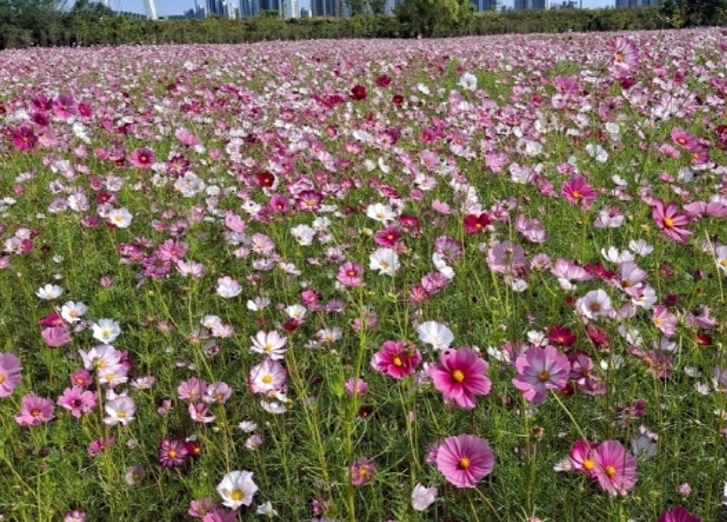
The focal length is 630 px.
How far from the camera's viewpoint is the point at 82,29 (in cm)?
2143

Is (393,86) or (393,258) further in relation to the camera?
(393,86)

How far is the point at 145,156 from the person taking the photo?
2943mm

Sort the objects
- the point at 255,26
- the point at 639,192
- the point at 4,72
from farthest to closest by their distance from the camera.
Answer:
the point at 255,26, the point at 4,72, the point at 639,192

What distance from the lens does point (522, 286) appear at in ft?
5.70

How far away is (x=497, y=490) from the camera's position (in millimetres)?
1364

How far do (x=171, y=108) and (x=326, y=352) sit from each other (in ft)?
11.2

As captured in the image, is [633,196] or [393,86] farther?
[393,86]

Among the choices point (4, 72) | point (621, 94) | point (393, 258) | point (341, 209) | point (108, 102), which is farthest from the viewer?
point (4, 72)

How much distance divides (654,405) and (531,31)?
2593 cm

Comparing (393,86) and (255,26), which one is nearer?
(393,86)

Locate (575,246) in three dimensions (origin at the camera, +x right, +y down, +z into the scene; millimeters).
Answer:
(743, -51, 2159)

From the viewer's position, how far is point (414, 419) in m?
1.38

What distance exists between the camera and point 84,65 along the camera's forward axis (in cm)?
912

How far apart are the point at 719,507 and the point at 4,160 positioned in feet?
13.4

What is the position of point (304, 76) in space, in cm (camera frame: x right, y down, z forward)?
(-63, -197, 672)

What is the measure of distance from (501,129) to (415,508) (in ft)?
7.69

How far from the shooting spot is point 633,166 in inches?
123

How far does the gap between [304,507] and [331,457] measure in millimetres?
143

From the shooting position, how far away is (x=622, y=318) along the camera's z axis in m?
1.35

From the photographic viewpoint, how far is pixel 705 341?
150 centimetres

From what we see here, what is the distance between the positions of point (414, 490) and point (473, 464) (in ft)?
0.68

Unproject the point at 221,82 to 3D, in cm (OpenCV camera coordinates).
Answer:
(-145, -184, 652)
